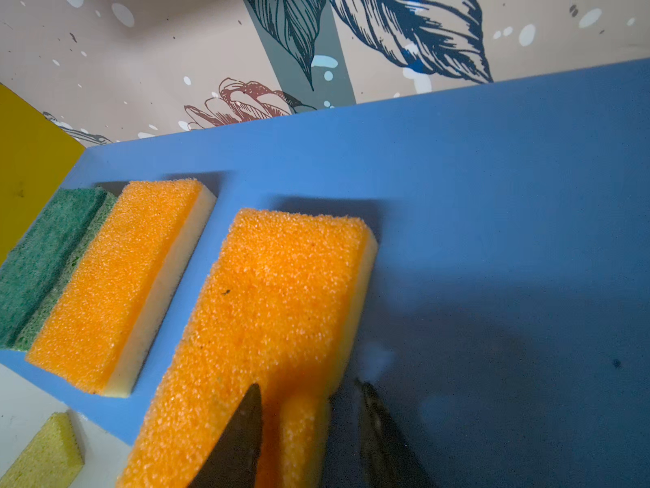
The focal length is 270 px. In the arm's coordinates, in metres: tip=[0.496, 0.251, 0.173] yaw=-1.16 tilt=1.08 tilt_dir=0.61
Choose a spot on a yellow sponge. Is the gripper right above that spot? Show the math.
Yellow sponge: pixel (48, 465)
Going straight down, the gripper lands at: (307, 396)
Error right in the image: about -0.355 m
Error up in the image: about -0.037 m
Image right, in the arm's axes = (cos(yaw), sin(yaw)) = (cos(-1.16), sin(-1.16)) = (0.399, -0.917)
Image up, in the arm's axes = (-sin(yaw), cos(yaw)) = (0.917, 0.399)
Move = error right * image right + error up * image up = -0.355 * (0.399, -0.917) + (-0.037) * (0.917, 0.399) = (-0.176, 0.311) m
Target = tip + move = (0.496, 0.251) + (-0.176, 0.311) = (0.320, 0.562) m
Length of the move = sqrt((-0.176)^2 + 0.311^2) = 0.357 m
Lined up (within 0.02 m)? 0.357 >= 0.02, so no
